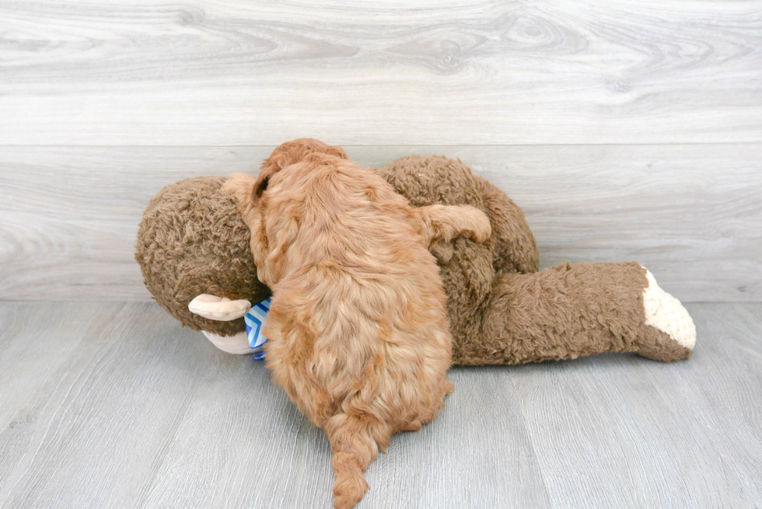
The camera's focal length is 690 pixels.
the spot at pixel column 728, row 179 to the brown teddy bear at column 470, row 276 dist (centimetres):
32.5
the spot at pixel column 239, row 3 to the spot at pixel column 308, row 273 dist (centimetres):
30.7
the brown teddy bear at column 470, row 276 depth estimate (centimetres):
65.4
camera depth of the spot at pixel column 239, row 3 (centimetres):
69.0
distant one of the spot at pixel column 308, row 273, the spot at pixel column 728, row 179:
spot at pixel column 728, row 179
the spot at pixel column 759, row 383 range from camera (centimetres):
67.3
